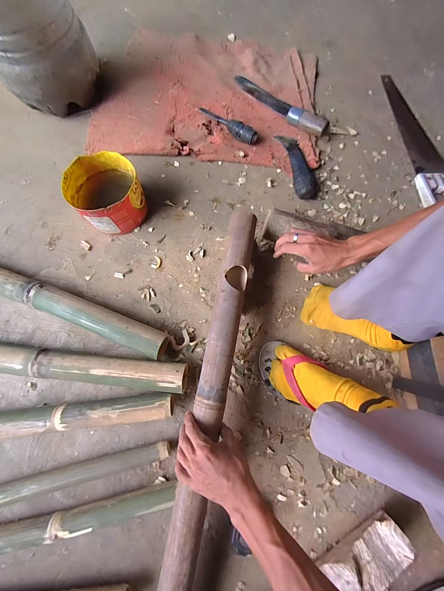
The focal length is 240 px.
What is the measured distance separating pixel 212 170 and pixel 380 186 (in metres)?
0.429

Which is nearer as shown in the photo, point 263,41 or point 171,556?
point 171,556

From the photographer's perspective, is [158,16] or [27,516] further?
[158,16]

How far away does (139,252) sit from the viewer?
1.833 feet

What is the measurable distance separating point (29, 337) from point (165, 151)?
53.1 centimetres

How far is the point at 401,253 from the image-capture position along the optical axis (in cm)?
25.7

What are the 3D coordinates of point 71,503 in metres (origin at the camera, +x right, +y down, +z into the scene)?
(-0.264, 0.365, 0.421)

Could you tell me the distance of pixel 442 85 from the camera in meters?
0.687

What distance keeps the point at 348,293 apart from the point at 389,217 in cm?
37.4

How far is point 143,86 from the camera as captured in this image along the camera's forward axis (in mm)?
677

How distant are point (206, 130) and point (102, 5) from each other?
679mm

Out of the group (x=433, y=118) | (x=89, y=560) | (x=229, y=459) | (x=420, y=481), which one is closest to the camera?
(x=420, y=481)

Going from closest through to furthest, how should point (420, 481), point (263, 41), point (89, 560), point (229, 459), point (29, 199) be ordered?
point (420, 481)
point (229, 459)
point (89, 560)
point (29, 199)
point (263, 41)

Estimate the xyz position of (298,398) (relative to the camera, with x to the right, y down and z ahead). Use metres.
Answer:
(0.148, 0.199, 0.462)

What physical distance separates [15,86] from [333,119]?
0.794 metres

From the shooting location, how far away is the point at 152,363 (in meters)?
0.449

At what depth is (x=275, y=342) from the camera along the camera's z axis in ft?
1.642

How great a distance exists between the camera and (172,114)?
65.0 centimetres

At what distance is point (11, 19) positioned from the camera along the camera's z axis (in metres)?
0.458

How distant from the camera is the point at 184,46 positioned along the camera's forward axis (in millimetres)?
719

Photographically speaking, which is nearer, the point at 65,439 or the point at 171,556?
the point at 171,556

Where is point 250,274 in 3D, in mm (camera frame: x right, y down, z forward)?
(64, -47, 533)

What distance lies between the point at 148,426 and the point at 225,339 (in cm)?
23.8
